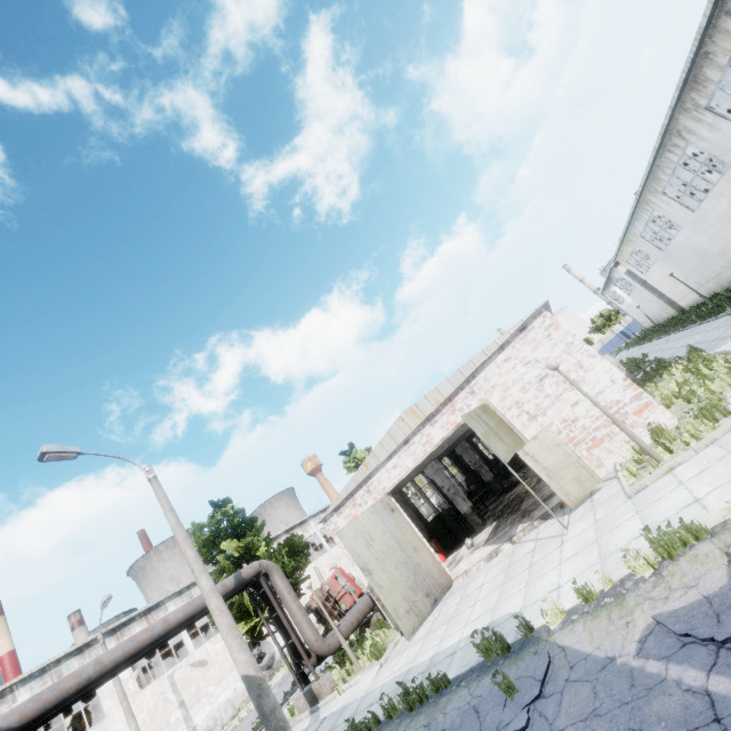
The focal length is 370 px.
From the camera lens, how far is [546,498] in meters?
13.6

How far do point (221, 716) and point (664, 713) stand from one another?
33.9 metres

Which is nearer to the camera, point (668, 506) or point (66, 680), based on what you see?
point (668, 506)

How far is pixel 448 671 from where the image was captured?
7.83m

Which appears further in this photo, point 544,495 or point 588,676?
point 544,495

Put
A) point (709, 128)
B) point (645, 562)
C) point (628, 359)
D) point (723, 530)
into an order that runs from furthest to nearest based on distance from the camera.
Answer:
point (628, 359) → point (709, 128) → point (645, 562) → point (723, 530)

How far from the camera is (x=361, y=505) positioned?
15375mm

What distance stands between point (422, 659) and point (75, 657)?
2707 centimetres

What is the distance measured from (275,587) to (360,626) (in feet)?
17.0

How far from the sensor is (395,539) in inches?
535

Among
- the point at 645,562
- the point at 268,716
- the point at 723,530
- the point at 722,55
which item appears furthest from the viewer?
the point at 722,55

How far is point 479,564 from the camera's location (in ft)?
42.3

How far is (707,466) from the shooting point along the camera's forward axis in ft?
23.1

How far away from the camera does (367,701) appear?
984cm

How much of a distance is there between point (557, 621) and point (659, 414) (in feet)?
24.2

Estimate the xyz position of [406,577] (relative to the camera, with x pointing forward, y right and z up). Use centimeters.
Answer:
(1278, 142, -741)

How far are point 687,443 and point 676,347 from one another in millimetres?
17324

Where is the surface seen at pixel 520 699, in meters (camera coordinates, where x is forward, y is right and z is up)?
(5.29, 2.24, -4.83)

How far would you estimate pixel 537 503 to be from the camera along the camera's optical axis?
46.2ft

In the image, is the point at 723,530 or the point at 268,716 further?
the point at 268,716

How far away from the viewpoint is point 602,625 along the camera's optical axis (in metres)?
5.38

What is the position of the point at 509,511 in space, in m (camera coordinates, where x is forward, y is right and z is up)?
(16.61, 6.57, -6.62)

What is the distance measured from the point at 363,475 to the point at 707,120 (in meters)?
20.1
